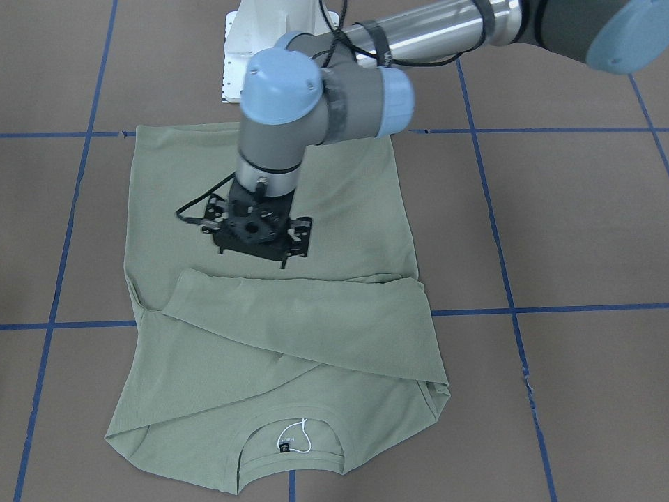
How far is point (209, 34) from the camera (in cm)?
110.8
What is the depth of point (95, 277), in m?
0.85
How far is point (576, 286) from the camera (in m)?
0.88
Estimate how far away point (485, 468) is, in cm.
74.8
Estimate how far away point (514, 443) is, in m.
0.76
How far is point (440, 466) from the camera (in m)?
0.75
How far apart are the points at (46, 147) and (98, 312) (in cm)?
38.4
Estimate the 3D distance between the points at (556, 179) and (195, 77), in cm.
79.3
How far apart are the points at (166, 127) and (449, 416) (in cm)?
76.9
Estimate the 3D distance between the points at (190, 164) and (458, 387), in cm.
64.8
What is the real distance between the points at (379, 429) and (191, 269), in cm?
41.2
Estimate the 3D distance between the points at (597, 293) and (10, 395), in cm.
101.7
